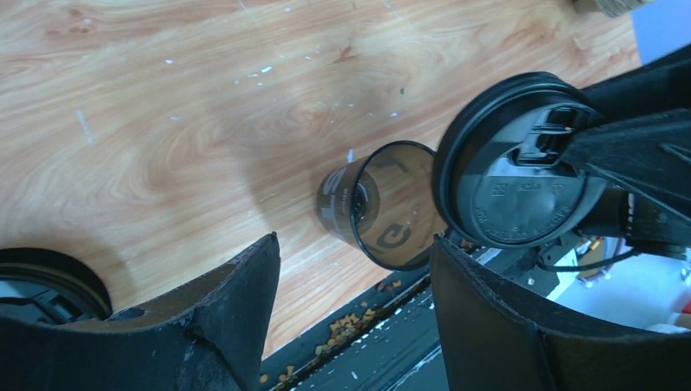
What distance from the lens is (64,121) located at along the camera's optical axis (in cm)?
24.4

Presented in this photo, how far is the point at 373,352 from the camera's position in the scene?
13.95 inches

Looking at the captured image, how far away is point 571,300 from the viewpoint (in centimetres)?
49.6

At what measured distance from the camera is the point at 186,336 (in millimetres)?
66

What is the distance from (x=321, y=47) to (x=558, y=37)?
340mm

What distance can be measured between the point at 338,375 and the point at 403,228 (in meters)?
0.151

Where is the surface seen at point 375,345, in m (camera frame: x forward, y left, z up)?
(0.355, -0.028, -0.143)

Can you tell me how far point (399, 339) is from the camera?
1.207 ft

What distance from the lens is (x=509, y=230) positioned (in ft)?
0.600

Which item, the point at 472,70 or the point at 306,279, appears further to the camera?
the point at 472,70

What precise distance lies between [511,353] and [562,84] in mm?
134

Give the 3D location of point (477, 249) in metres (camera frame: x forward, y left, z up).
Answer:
(0.420, -0.149, -0.061)

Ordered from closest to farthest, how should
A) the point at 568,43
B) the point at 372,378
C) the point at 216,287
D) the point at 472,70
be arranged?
the point at 216,287, the point at 372,378, the point at 472,70, the point at 568,43

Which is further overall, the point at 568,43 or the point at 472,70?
the point at 568,43

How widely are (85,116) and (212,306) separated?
23.4cm

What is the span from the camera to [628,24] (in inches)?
21.88

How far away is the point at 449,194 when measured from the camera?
176 mm

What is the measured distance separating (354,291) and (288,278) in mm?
65

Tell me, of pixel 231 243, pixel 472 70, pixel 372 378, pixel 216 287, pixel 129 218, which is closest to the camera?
pixel 216 287

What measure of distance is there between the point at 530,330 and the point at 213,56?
287 mm

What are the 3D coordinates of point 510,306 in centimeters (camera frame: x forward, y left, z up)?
(8.0, -3.6, -2.4)

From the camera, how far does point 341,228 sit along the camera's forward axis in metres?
0.275

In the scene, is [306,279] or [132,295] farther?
[306,279]
